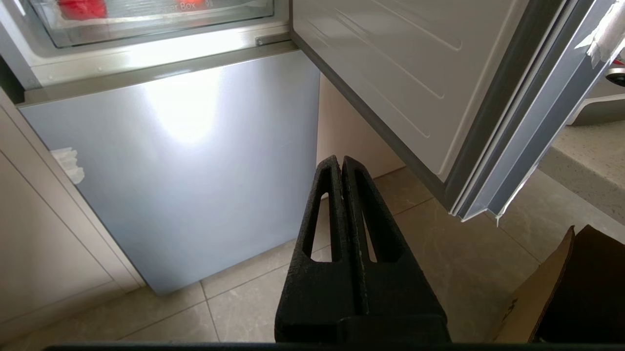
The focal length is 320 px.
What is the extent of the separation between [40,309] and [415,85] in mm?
1245

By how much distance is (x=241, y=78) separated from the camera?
2.337 feet

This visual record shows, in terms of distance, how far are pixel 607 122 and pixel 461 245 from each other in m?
0.897

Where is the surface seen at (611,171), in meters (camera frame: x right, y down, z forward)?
(0.350, -0.001, 0.376)

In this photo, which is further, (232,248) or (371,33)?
(232,248)

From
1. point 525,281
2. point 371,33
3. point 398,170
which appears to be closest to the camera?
point 371,33

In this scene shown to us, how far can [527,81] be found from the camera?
10.48 inches

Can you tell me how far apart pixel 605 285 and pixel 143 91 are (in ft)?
4.050

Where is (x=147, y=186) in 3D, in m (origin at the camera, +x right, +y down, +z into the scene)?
(-0.397, 0.033, 0.768)

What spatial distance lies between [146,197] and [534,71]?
2.641 ft

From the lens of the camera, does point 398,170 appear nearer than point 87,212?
No

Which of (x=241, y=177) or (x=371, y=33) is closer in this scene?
(x=371, y=33)

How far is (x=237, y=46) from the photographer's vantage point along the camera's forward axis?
2.366 feet

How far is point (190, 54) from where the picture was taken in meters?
0.686

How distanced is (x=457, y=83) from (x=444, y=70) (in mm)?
23

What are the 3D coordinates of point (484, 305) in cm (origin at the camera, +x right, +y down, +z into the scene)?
(58.6, 45.7, 108.9)

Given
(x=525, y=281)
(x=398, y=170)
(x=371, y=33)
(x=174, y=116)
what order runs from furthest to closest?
1. (x=398, y=170)
2. (x=525, y=281)
3. (x=174, y=116)
4. (x=371, y=33)

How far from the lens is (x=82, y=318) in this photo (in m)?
1.036

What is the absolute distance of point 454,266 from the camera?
3.901ft

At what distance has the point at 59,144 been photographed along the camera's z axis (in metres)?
0.619

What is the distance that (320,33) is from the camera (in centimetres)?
60.5

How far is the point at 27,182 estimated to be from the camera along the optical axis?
0.719m

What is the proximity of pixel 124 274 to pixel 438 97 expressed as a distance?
110.3 cm
